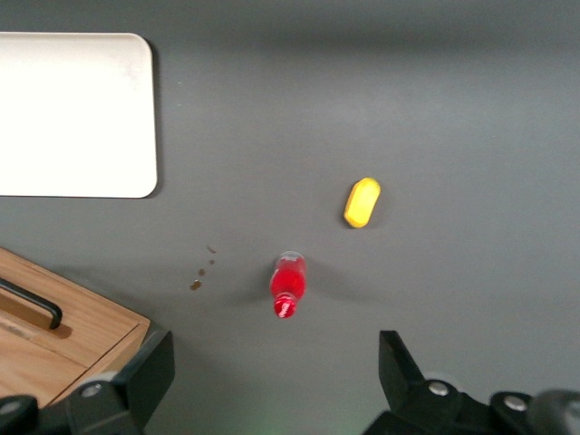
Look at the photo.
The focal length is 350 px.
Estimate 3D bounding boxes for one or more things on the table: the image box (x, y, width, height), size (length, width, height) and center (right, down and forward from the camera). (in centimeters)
1. red bottle: [270, 251, 36, 67], [5.0, 3.9, 18.3], [-0.2, 9.2, 53.5] cm

